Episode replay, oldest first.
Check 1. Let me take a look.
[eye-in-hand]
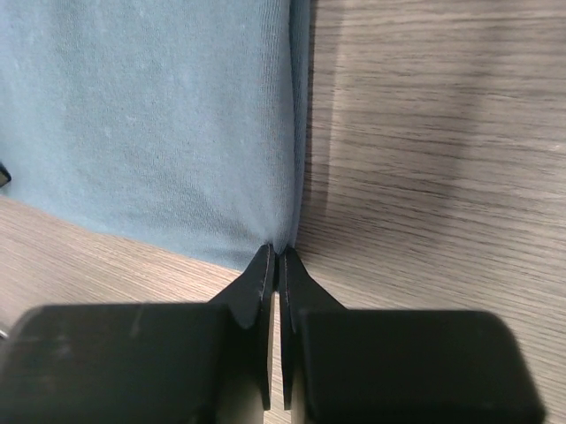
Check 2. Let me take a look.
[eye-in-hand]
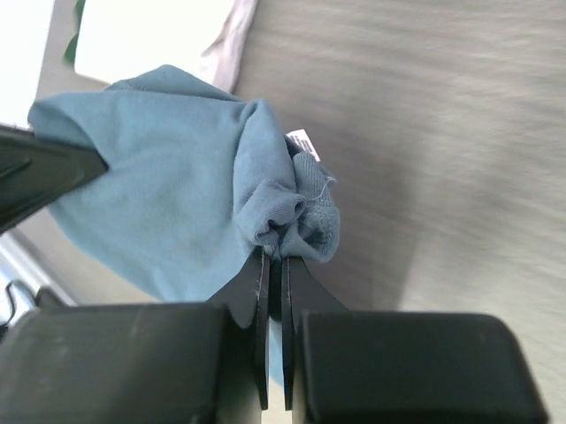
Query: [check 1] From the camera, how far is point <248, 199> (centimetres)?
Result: About 14.5 cm.
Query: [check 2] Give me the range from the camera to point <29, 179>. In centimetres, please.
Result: About 18.2 cm.
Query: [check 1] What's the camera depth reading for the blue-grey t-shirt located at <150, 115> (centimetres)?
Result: About 15.2 cm.
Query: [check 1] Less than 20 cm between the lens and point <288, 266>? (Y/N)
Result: Y.
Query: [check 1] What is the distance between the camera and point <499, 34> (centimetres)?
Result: About 8.9 cm.
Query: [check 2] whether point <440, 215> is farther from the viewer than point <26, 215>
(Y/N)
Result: Y.
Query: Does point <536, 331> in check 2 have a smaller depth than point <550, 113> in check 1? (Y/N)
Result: N.
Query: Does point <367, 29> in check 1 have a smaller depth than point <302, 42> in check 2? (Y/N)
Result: Y.
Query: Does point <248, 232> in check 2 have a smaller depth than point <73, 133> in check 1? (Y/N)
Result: Y.
